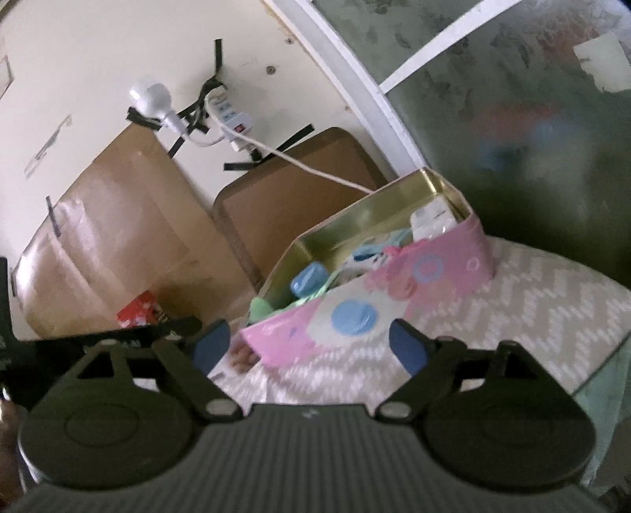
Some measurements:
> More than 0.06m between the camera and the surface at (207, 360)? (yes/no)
Yes
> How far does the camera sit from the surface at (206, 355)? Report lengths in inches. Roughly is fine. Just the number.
4
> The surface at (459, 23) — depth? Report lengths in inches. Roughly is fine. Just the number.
9
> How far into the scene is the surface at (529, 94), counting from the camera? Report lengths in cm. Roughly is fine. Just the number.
22
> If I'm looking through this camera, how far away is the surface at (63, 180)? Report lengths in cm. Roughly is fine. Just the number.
56
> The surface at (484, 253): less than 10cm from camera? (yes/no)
No
